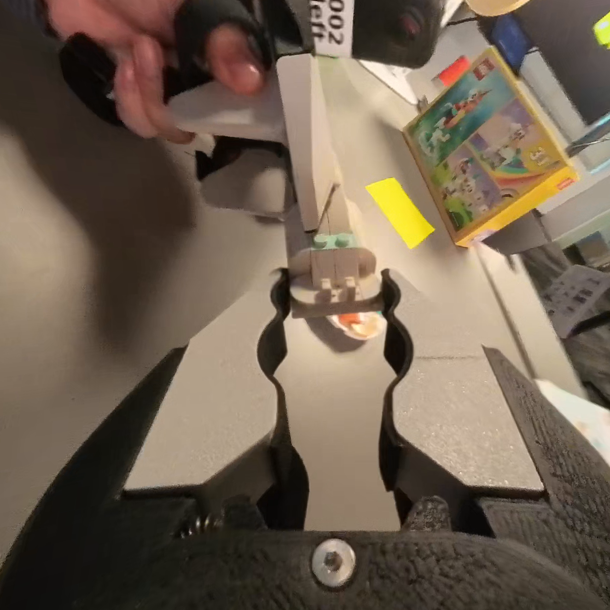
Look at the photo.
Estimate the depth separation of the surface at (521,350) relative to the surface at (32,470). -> 298 millimetres
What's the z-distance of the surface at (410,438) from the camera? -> 70 millimetres
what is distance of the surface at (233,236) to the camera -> 226 millimetres
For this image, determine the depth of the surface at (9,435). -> 127 millimetres
